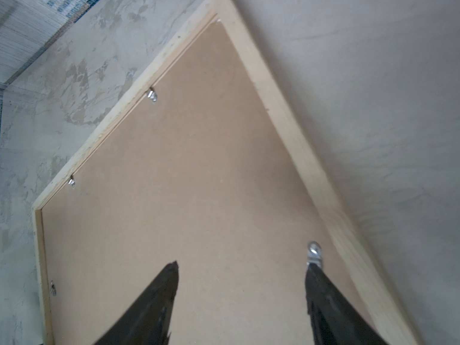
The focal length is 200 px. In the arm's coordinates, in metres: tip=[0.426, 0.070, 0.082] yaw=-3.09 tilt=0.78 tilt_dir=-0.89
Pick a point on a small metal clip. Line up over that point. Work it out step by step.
Small metal clip: pixel (151, 94)
Spot straight below the gripper: (278, 250)
Gap right in the image ≈ -0.138 m
Gap up in the image ≈ 0.137 m
Image right, in the arm's axes = (cos(yaw), sin(yaw)) = (cos(-3.09), sin(-3.09)) = (-0.999, -0.052)
Image up, in the arm's axes = (-sin(yaw), cos(yaw)) = (0.052, -0.999)
Move = gap right × image right + gap up × image up = -0.138 × (-0.999, -0.052) + 0.137 × (0.052, -0.999) = (0.145, -0.130) m
Goal = tip + move = (0.426, 0.070) + (0.145, -0.130) = (0.571, -0.060) m
Length of the move = √(0.145² + (-0.130)²) = 0.195 m
Lined up before moving (within 0.02 m)? 0.195 ≥ 0.02, so no
